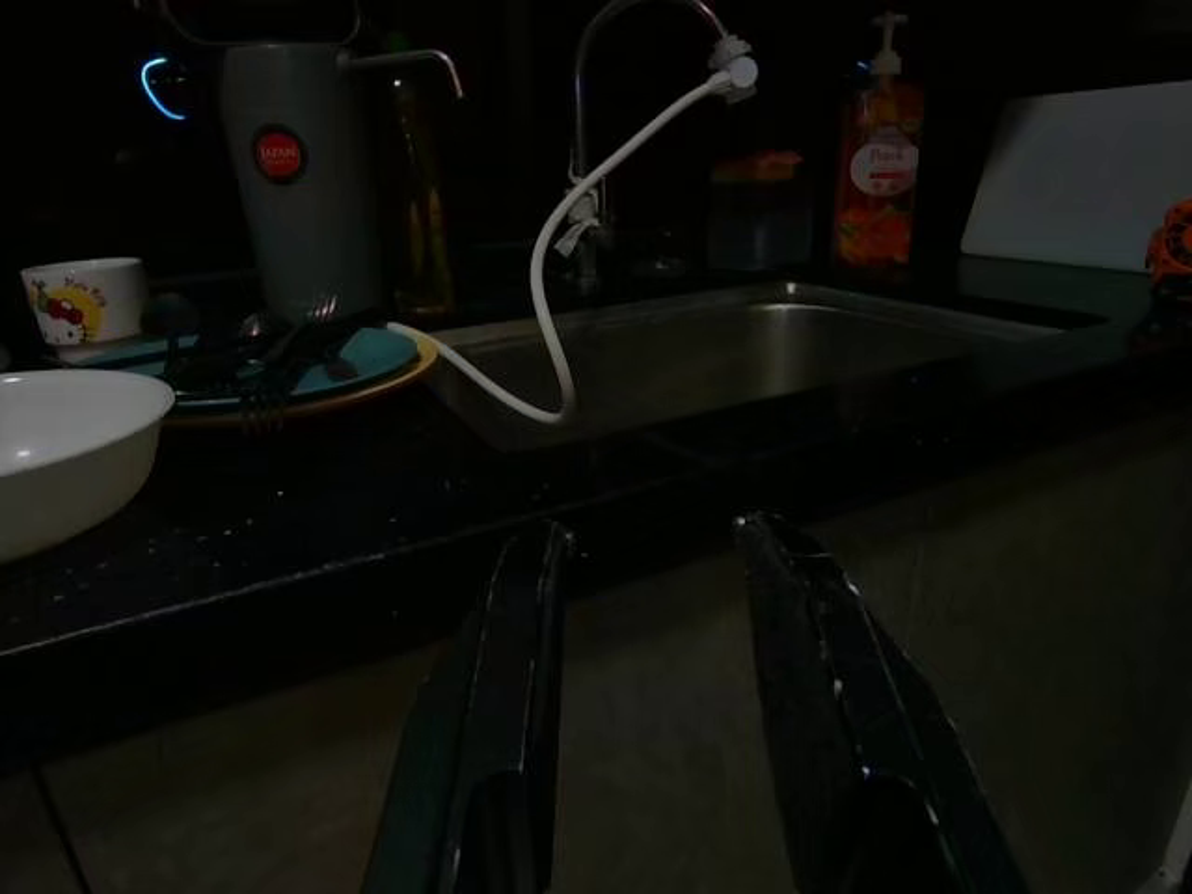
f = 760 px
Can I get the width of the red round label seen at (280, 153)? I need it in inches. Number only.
1.6
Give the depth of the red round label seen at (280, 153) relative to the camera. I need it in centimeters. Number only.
61.8
